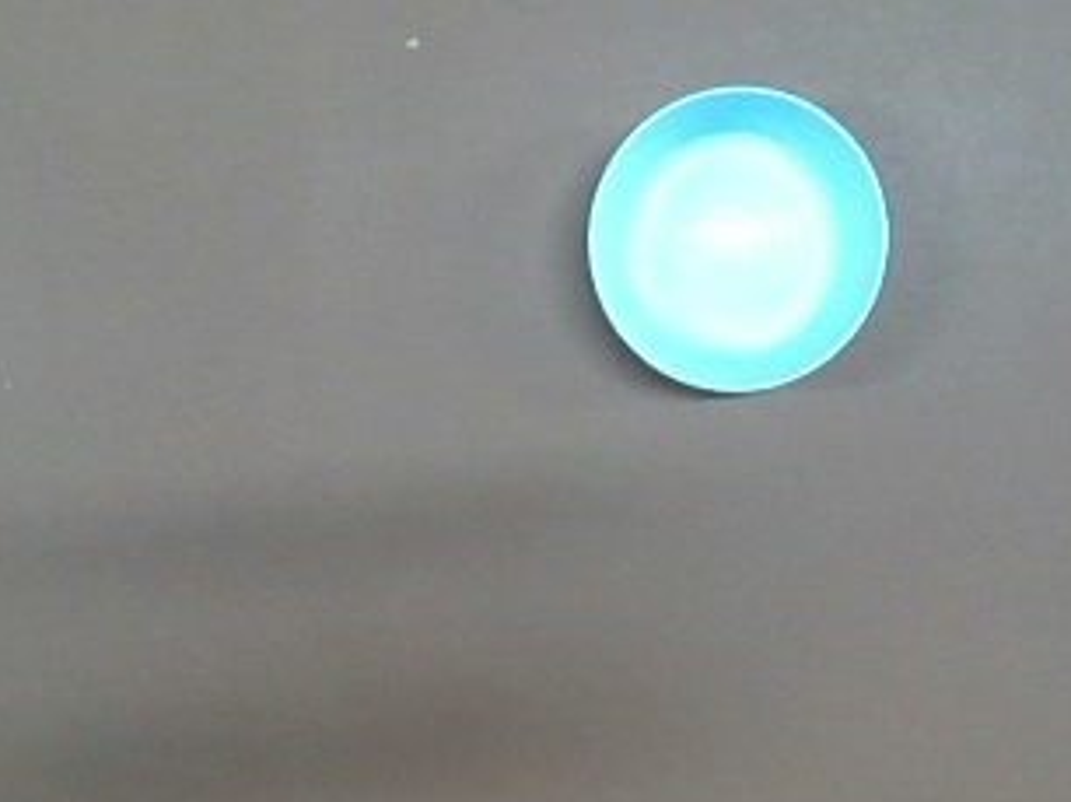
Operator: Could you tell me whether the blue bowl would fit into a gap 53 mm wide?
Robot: No.
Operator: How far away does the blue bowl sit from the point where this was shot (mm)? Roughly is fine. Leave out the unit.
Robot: 580
